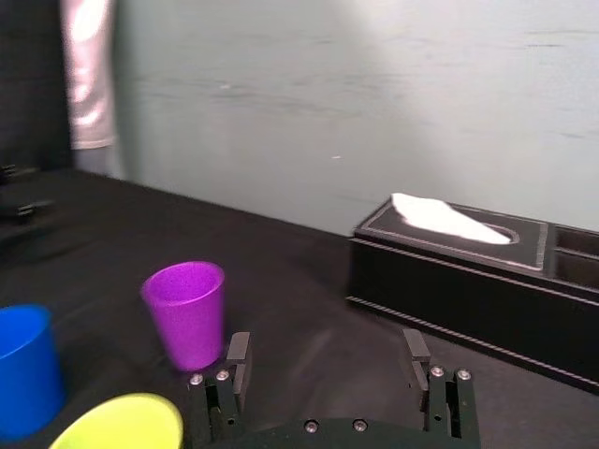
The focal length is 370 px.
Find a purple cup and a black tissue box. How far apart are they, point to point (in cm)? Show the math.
Purple cup: pixel (185, 312), depth ≈ 29.3 cm
Black tissue box: pixel (468, 281), depth ≈ 32.7 cm
Gap across the image ≈ 24.1 cm
Depth gap = 32.7 - 29.3 = 3.4 cm
Straight-line distance = sqrt(gap across the image^2 + depth gap^2) = sqrt(24.1^2 + 3.4^2) = 24.3 cm
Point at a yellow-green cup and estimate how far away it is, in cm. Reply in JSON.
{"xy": [123, 423], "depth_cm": 20.6}
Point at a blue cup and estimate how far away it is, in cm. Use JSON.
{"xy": [23, 369], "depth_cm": 25.2}
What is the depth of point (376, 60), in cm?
70.0
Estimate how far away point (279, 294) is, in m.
0.44
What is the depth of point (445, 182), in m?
0.71
